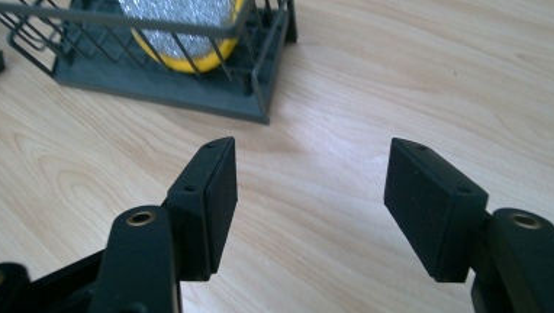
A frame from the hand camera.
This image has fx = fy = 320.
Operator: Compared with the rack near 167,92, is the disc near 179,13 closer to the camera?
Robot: yep
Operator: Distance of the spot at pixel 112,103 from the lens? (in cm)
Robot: 30.2cm or so.
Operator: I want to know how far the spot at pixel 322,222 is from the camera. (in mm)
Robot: The spot at pixel 322,222 sits about 223mm away.
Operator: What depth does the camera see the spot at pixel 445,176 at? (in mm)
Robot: Estimated at 76mm.
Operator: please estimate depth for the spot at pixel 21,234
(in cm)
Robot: Estimated at 26.5cm.
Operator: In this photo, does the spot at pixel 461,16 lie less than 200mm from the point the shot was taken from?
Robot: nope
